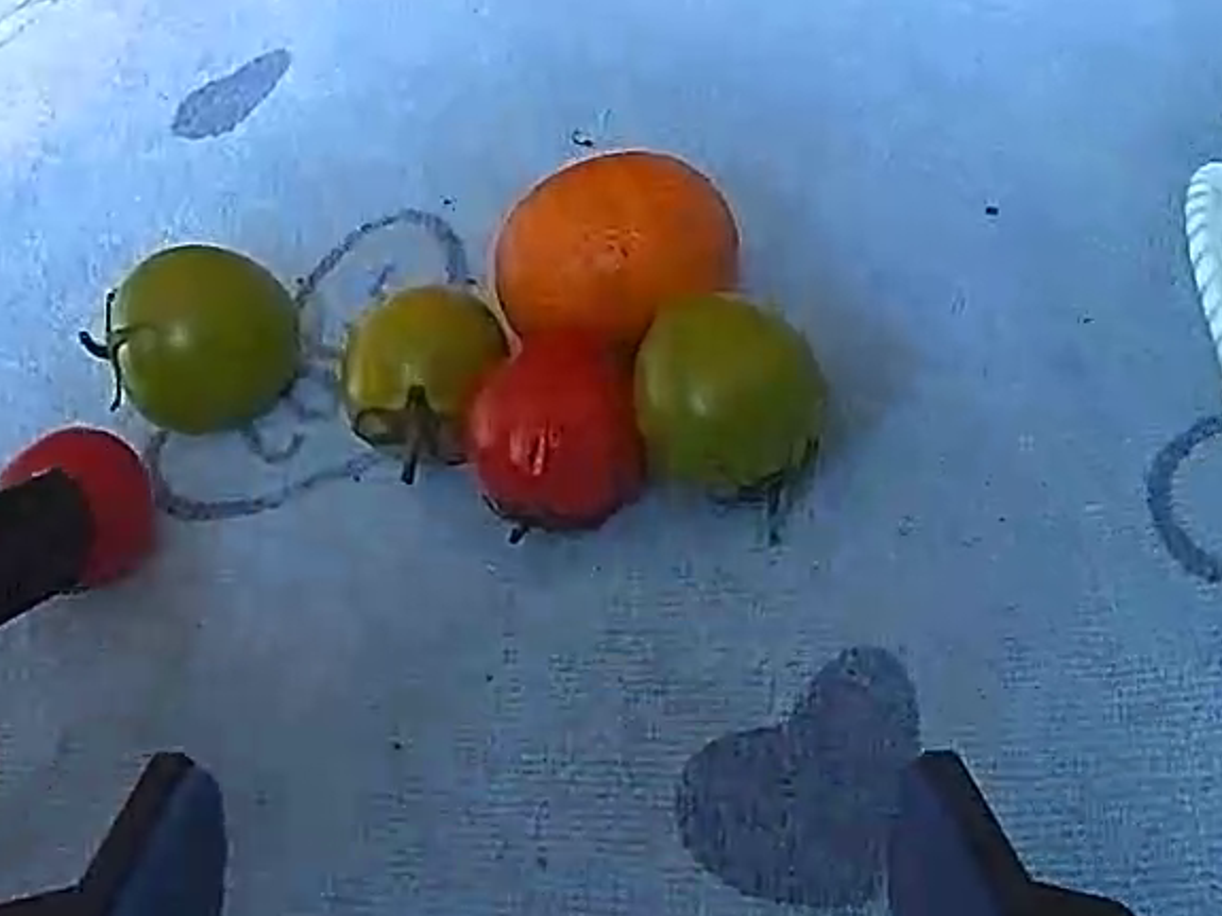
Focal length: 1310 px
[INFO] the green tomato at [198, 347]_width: 3.5 centimetres
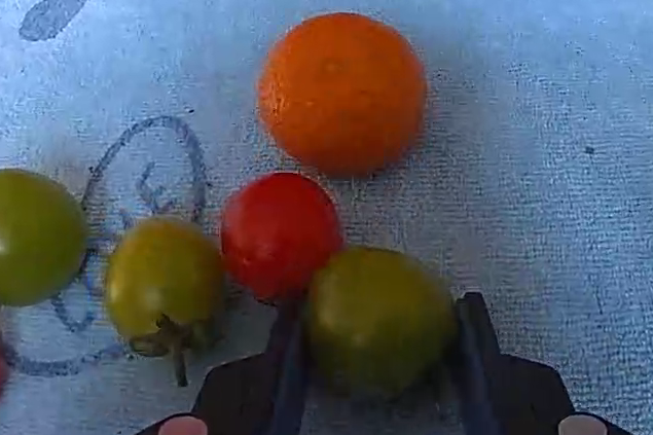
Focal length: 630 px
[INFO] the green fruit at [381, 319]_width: 2.7 centimetres
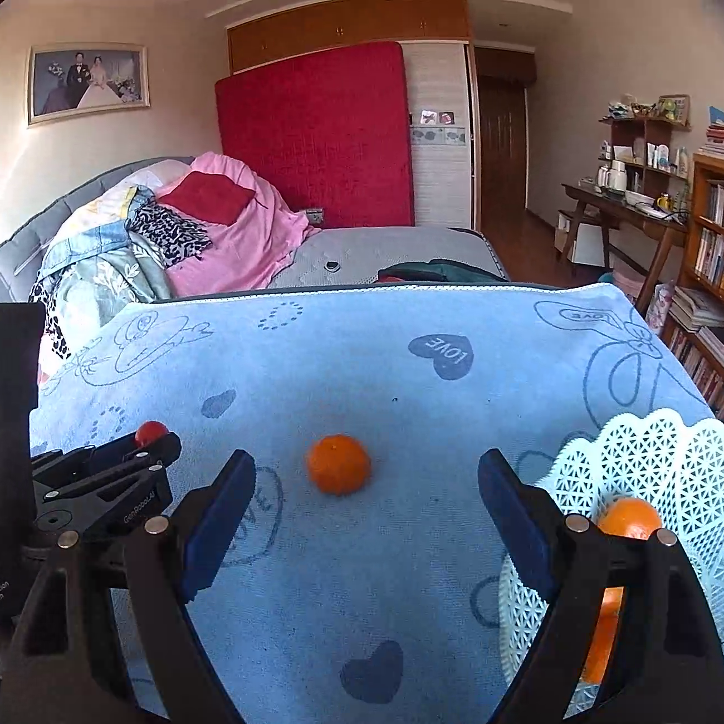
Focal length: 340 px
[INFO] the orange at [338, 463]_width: 3.8 centimetres
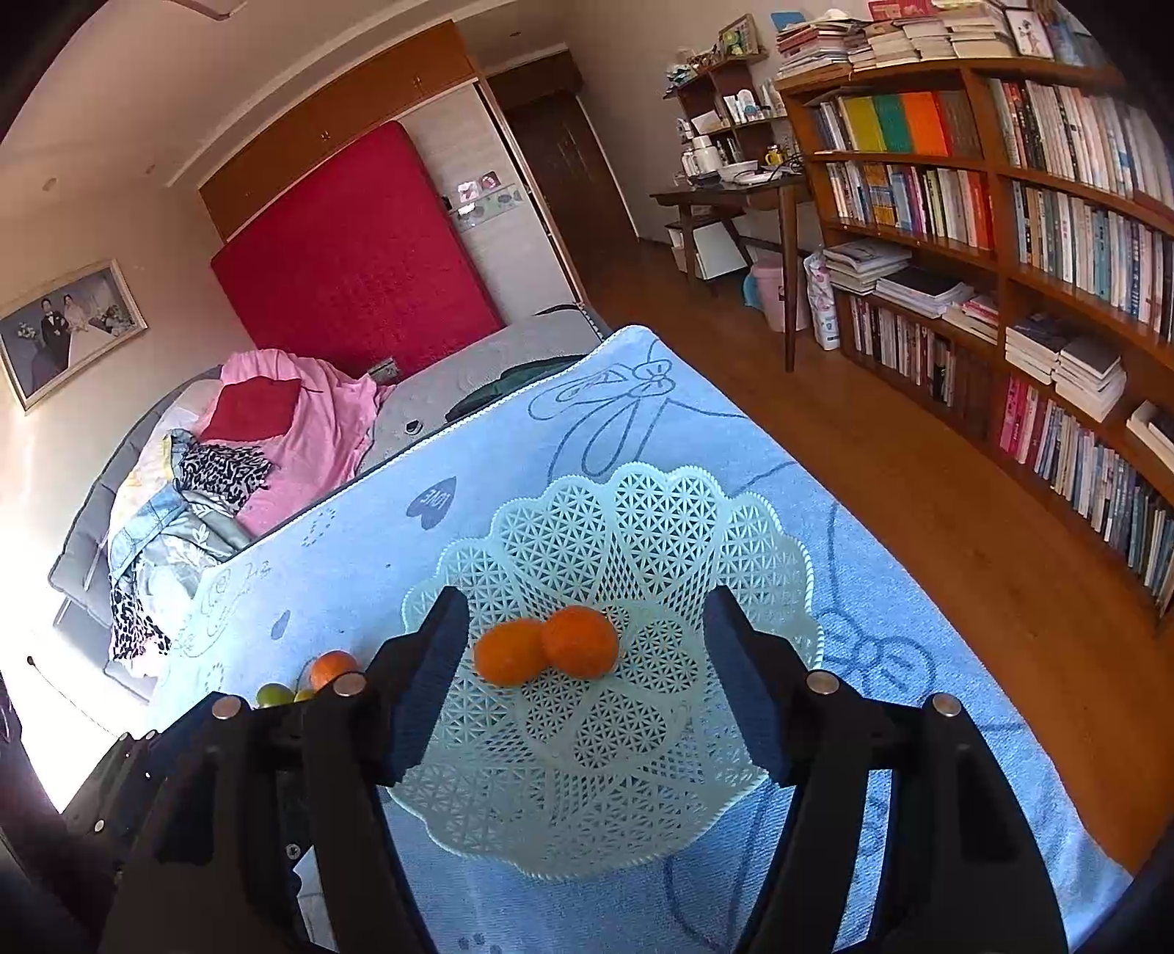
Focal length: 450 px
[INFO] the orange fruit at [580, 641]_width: 3.8 centimetres
